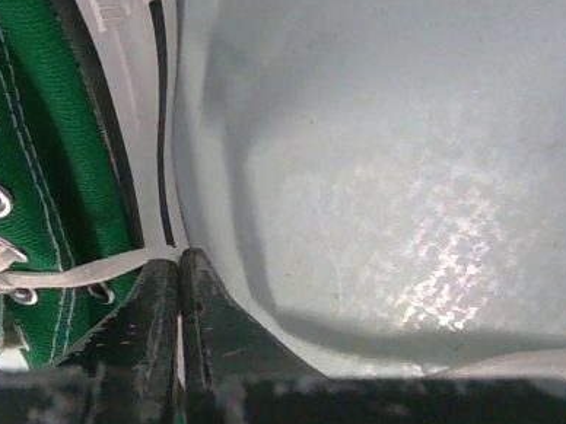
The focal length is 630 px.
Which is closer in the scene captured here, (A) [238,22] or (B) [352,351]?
(A) [238,22]

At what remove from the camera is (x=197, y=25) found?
12.9 cm

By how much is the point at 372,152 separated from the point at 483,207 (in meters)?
0.02

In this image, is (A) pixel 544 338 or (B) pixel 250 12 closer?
(B) pixel 250 12

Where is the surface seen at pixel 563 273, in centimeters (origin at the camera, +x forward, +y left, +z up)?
(13.0, -5.3, -1.1)

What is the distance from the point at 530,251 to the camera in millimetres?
130

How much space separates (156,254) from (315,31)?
2.53 inches

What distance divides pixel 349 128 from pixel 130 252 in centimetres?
5.5

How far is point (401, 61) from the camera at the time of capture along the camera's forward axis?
114mm

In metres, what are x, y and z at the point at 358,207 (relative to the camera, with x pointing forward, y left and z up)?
(0.143, -0.016, 0.001)

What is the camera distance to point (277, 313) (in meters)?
0.19

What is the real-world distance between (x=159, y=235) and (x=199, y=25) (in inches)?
1.98

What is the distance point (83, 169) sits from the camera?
0.12m

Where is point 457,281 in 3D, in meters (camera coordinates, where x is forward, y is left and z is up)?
(0.145, -0.037, -0.015)

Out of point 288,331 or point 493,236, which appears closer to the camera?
point 493,236

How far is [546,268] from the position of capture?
0.431ft

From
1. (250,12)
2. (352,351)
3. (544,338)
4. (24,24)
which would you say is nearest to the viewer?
(24,24)

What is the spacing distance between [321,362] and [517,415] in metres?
0.16

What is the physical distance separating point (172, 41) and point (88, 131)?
0.090 feet

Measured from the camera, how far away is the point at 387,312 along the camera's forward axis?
0.16m

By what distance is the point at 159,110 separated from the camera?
12.9 centimetres

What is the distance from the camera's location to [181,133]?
15.3 centimetres

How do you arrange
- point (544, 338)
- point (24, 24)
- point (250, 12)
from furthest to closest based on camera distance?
point (544, 338)
point (250, 12)
point (24, 24)
